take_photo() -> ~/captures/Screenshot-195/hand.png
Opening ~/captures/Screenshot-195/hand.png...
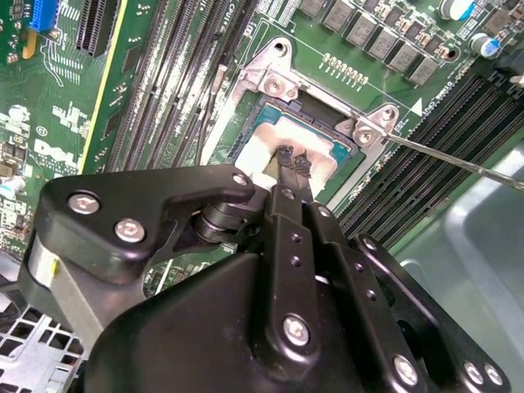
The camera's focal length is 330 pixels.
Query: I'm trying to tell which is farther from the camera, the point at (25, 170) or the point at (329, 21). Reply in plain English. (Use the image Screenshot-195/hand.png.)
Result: Between the point at (329, 21) and the point at (25, 170), the one that lies farther from the camera is the point at (25, 170).
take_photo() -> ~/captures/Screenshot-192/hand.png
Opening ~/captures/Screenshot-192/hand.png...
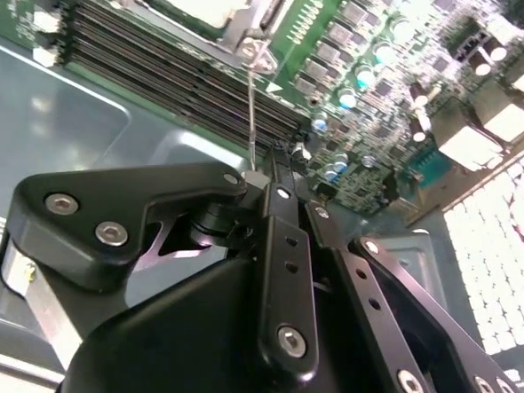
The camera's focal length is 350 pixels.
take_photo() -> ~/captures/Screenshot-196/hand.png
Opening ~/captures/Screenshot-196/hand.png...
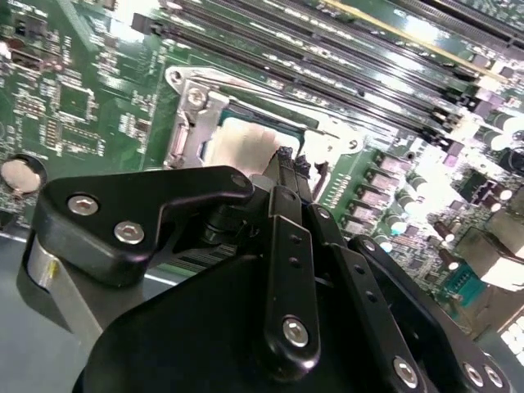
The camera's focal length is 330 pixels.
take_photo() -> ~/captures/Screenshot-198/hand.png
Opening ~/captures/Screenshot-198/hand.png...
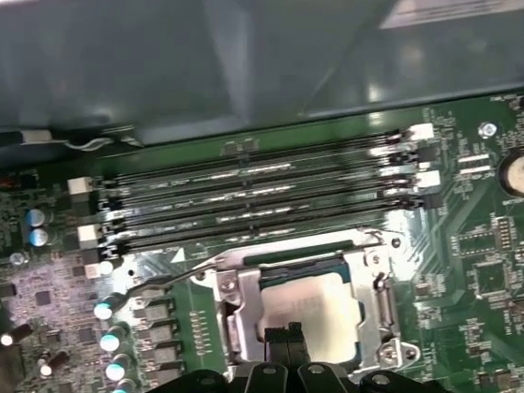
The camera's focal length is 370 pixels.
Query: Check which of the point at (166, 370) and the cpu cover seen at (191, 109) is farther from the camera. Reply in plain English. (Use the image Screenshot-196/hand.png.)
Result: Ranking the point at (166, 370) and the cpu cover seen at (191, 109) by depth, the farther comes out as the cpu cover seen at (191, 109).
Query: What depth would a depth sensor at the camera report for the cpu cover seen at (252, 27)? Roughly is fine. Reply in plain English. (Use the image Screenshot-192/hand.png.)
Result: The z-distance from the camera to the cpu cover seen at (252, 27) is 167 millimetres.
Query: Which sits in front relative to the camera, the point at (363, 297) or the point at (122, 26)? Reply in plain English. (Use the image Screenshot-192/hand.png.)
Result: Of the point at (363, 297) and the point at (122, 26), the lower depth value goes to the point at (363, 297).
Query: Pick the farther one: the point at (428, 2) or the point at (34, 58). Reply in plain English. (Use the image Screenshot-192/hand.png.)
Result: Out of the point at (428, 2) and the point at (34, 58), the one further from the camera is the point at (34, 58).
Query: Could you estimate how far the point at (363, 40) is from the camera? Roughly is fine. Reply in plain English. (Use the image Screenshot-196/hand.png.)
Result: The distance between the lens and the point at (363, 40) is 144 millimetres.
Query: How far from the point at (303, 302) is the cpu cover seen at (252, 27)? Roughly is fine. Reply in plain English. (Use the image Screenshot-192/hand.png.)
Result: Measured in 3D, the distance from the cpu cover seen at (252, 27) to the point at (303, 302) is 140 millimetres.
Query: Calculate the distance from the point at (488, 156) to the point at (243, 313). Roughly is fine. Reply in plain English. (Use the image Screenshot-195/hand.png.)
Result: Going straight from the point at (488, 156) to the point at (243, 313) covers 145 millimetres.
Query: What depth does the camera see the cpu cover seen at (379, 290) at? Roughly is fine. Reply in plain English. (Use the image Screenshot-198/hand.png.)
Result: The cpu cover seen at (379, 290) sits 173 millimetres from the camera.
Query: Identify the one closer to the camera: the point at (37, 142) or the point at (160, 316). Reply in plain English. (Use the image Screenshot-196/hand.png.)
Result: Of the point at (37, 142) and the point at (160, 316), the one in front from the camera's view is the point at (160, 316).
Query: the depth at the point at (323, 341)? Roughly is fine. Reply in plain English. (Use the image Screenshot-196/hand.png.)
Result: The photo places the point at (323, 341) at a depth of 72 millimetres.
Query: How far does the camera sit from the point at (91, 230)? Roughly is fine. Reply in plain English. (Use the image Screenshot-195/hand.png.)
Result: The depth of the point at (91, 230) is 65 millimetres.
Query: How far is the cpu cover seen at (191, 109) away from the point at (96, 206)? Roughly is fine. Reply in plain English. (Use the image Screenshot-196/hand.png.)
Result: The Euclidean distance from the cpu cover seen at (191, 109) to the point at (96, 206) measures 94 millimetres.
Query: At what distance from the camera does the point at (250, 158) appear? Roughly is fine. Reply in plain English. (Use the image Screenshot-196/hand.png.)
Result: Along the camera's viewing axis, the point at (250, 158) is 166 millimetres out.
